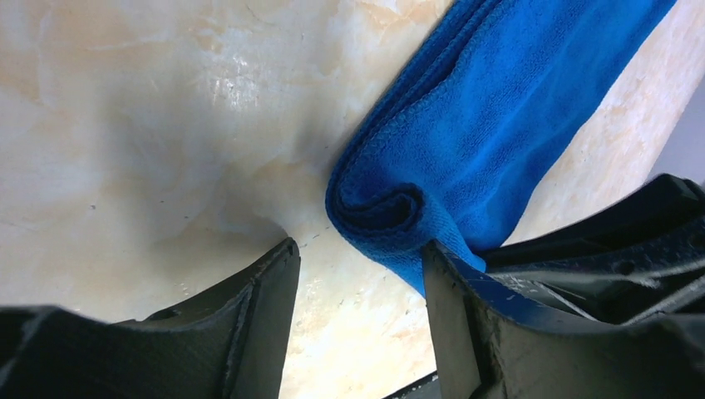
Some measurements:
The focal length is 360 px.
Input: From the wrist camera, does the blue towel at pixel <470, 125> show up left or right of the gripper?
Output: Right.
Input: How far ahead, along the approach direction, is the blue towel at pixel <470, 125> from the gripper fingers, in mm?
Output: About 62 millimeters.
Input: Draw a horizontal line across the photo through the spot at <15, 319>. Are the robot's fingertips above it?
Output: Yes.
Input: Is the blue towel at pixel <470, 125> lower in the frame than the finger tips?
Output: No.
